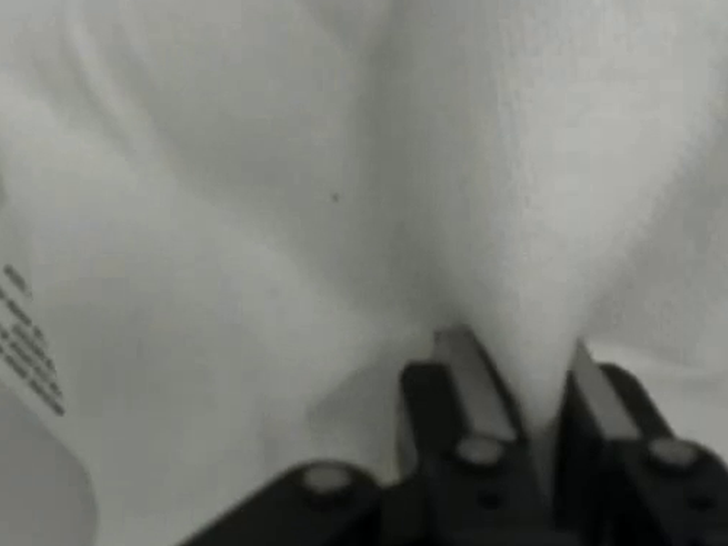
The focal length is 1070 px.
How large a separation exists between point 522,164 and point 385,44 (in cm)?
3.2

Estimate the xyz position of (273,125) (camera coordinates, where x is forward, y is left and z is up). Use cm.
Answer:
(17.3, 1.5, 2.4)

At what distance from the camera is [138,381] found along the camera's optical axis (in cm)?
18.3

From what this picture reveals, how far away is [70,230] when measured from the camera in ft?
0.599

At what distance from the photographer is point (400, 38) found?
0.159 metres

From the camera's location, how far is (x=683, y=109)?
154 mm

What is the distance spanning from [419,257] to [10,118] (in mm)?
79

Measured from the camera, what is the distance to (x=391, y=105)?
0.532ft

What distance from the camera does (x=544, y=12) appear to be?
0.473 ft

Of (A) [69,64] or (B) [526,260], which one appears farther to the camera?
(A) [69,64]

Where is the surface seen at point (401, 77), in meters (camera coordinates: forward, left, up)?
(0.160, -0.005, 0.029)

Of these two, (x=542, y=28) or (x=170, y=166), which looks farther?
(x=170, y=166)

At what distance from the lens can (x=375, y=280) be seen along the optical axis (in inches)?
6.69

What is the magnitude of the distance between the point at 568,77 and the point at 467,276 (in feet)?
0.101

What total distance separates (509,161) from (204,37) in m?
0.059

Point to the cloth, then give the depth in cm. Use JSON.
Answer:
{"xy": [253, 160], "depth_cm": 17.6}

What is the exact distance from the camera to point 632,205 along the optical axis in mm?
153
